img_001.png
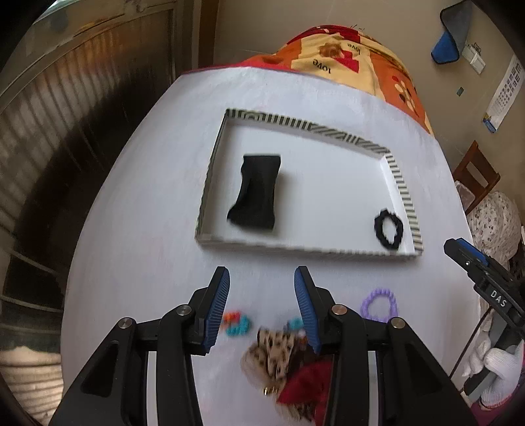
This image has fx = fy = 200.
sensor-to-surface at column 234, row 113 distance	300 millimeters.
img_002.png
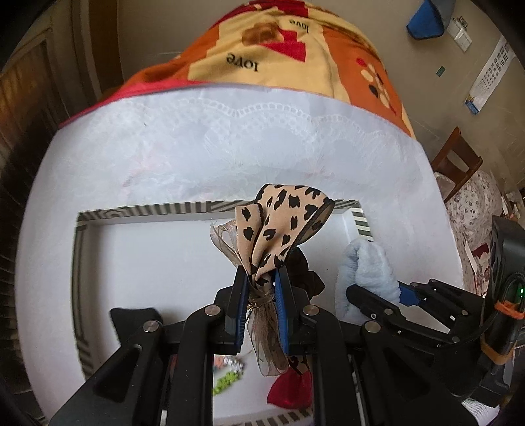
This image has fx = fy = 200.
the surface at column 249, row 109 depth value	236 millimeters.
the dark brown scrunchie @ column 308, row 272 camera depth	147 millimeters.
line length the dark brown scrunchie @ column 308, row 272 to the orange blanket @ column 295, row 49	352 millimeters.
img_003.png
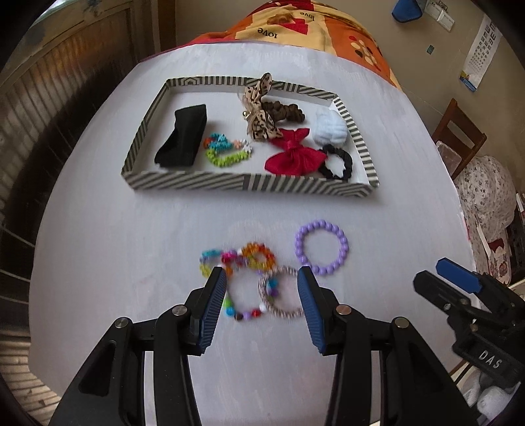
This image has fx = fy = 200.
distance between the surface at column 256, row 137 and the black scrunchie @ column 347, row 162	139 millimeters.
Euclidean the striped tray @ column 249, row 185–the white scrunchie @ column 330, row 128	161 millimeters.
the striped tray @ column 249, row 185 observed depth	229 millimeters.
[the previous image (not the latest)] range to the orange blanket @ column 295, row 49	253 millimeters.
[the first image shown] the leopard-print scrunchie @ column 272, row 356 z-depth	153 millimeters.
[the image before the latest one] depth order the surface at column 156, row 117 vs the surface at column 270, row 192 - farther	The surface at column 156, row 117.
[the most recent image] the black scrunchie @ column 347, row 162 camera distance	271 millimeters.
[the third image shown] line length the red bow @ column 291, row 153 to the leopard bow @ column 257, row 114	86 millimeters.
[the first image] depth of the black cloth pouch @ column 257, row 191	230 millimeters.
